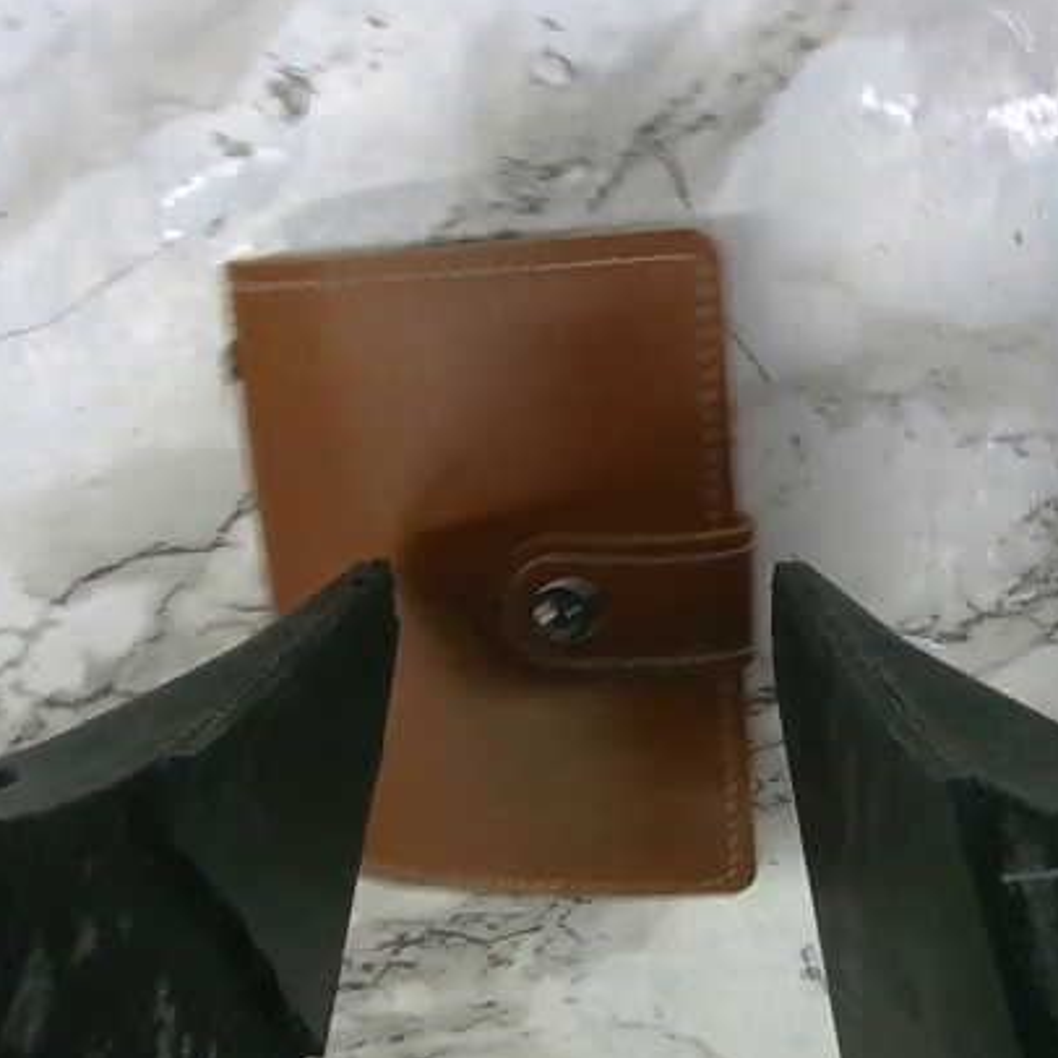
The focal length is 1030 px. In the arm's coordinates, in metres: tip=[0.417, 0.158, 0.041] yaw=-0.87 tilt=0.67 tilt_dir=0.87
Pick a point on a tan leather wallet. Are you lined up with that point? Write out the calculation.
Tan leather wallet: pixel (493, 415)
Going straight down, the gripper lands at: (580, 589)
Gap right in the image ≈ -0.012 m
Gap up in the image ≈ 0.026 m
Image right, in the arm's axes = (cos(yaw), sin(yaw)) = (cos(-0.87), sin(-0.87)) = (0.645, -0.764)
Image up, in the arm's axes = (-sin(yaw), cos(yaw)) = (0.764, 0.645)
Move = gap right × image right + gap up × image up = -0.012 × (0.645, -0.764) + 0.026 × (0.764, 0.645) = (0.012, 0.026) m
Goal = tip + move = (0.417, 0.158) + (0.012, 0.026) = (0.429, 0.184) m
Distance to move = √(0.012² + 0.026²) = 0.029 m
Lined up (within 0.02 m)? 0.029 ≥ 0.02, so no
